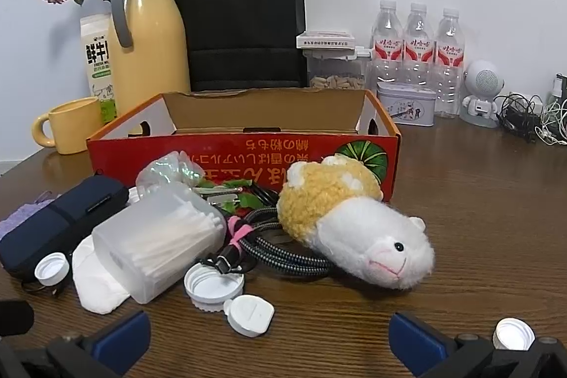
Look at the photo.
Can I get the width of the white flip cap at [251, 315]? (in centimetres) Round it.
3cm
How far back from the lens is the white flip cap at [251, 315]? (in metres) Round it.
0.22m
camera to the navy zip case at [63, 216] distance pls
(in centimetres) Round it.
29cm
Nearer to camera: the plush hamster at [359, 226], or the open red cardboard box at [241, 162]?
the plush hamster
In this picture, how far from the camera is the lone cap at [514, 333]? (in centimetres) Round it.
19cm
